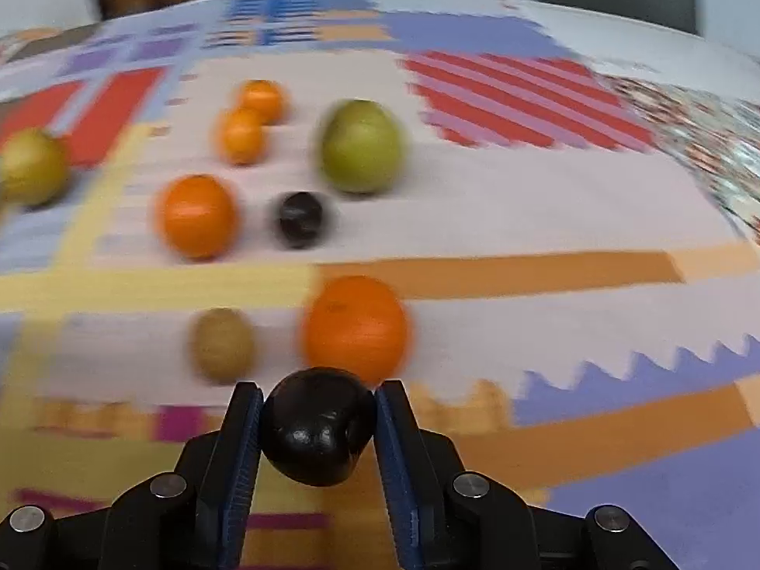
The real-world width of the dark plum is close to 2.6 centimeters.
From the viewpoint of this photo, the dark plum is 10.4 centimeters away.
